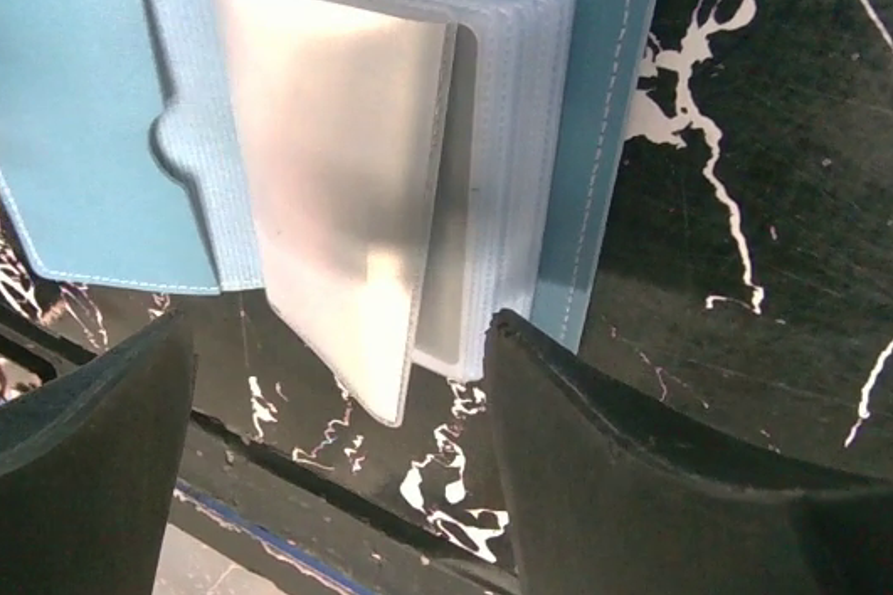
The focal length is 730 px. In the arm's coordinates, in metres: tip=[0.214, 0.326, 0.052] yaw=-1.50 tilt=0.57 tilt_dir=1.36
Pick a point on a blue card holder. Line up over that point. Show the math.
Blue card holder: pixel (64, 7)
Going straight down, the gripper lands at: (358, 295)
Offset right in the image ≈ -0.073 m
Offset up in the image ≈ 0.046 m
Image right, in the arm's axes = (cos(yaw), sin(yaw)) = (cos(-1.50), sin(-1.50)) = (0.071, -0.997)
Image up, in the arm's axes = (-sin(yaw), cos(yaw)) = (0.997, 0.071)
Move = offset right × image right + offset up × image up = -0.073 × (0.071, -0.997) + 0.046 × (0.997, 0.071) = (0.041, 0.076) m
New position = tip + move = (0.214, 0.326) + (0.041, 0.076) = (0.255, 0.402) m
Length of the move = √(0.041² + 0.076²) = 0.086 m
Already lined up (within 0.02 m)? 0.086 ≥ 0.02, so no
